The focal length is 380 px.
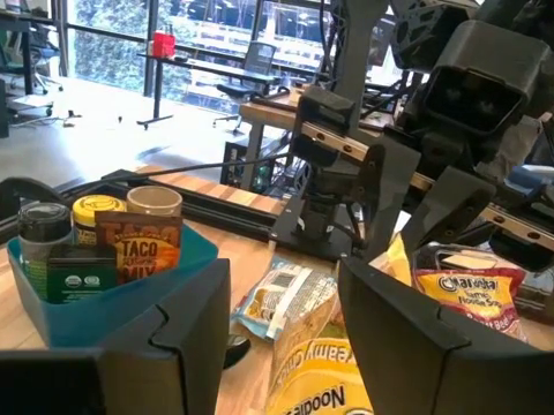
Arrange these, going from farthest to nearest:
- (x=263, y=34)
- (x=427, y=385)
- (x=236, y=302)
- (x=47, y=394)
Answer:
(x=263, y=34) > (x=236, y=302) > (x=427, y=385) > (x=47, y=394)

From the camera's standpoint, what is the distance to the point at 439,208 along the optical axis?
0.21m

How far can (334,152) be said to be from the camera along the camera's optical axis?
0.27m

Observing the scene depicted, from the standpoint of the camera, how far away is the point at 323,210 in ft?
1.85

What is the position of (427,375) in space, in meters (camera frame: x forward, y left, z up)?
(0.064, -0.026, -0.029)

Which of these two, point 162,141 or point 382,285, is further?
point 162,141

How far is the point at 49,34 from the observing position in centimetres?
464.2

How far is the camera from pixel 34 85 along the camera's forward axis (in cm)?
451.6

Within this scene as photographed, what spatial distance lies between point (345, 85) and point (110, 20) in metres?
5.18

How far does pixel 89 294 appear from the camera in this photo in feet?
1.09

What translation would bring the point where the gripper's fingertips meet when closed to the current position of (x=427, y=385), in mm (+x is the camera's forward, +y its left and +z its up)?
(-45, -22, -10)

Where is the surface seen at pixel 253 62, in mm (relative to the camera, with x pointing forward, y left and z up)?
(4420, 286, 1712)

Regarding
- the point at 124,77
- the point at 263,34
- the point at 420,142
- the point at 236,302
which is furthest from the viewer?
the point at 124,77

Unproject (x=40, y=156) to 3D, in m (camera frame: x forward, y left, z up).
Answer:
(3.004, 1.975, 0.430)

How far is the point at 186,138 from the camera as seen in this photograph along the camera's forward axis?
162.67 inches

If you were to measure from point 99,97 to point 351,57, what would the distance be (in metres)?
5.21

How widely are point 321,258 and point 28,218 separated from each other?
38.4 cm

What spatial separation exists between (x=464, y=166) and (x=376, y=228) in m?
0.07

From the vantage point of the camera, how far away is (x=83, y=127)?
12.699 ft

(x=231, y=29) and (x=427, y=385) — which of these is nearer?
(x=427, y=385)

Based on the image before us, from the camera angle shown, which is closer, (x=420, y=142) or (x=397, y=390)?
(x=397, y=390)

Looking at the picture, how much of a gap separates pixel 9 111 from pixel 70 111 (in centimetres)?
64.0

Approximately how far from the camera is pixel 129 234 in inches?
13.88

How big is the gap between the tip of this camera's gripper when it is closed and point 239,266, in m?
0.42

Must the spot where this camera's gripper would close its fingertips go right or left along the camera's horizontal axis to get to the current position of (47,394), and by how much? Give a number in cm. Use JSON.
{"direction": "left", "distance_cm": 2.6}

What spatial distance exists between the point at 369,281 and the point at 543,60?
179 mm

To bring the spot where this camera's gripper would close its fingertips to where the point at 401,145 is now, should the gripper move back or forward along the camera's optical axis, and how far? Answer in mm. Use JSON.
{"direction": "forward", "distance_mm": 113}
